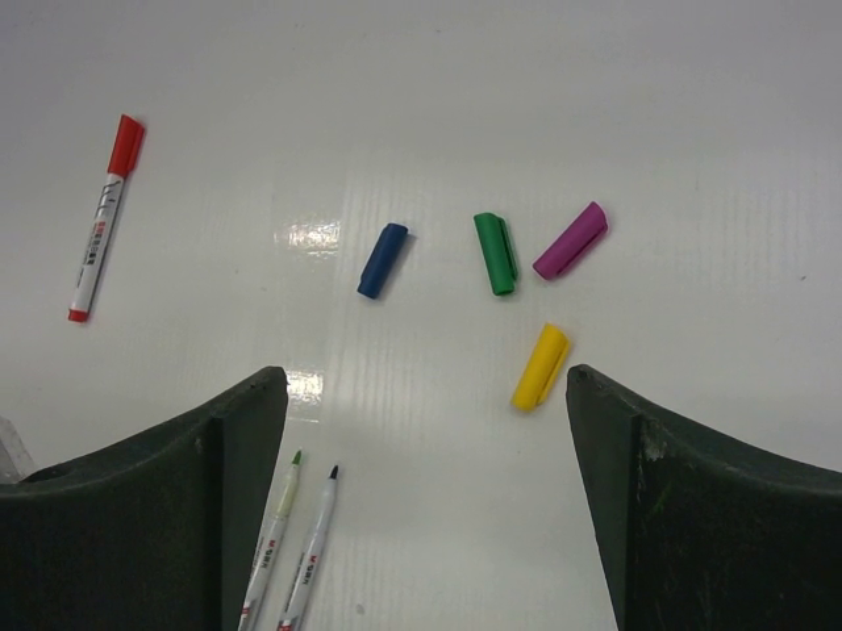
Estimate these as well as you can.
For an observer opposite the camera and looking at it, does the blue cap at (392, 237) appear to the left of the purple cap at (588, 226)? Answer: no
Wiping the photo from its left edge toward its right edge, which gets reached sooner, the blue cap at (392, 237) or the yellow cap at (554, 345)? Answer: the blue cap
Would the centre of the photo get closer to the yellow cap at (554, 345) if the yellow cap at (554, 345) were nudged slightly rightward? Answer: no
Is a rightward sweep from the image centre the one that risks meeting the purple cap at (588, 226)? Answer: yes
